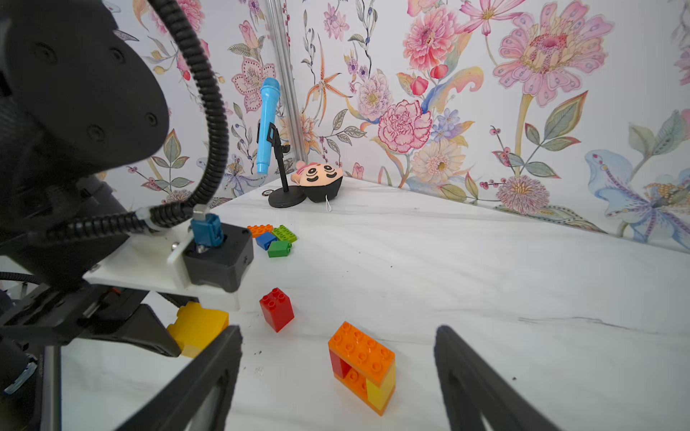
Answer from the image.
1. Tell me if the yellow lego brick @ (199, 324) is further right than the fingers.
No.
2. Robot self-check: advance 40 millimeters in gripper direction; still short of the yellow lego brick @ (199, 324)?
Yes.
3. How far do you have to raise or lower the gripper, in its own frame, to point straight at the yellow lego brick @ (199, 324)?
Down 87 millimeters.
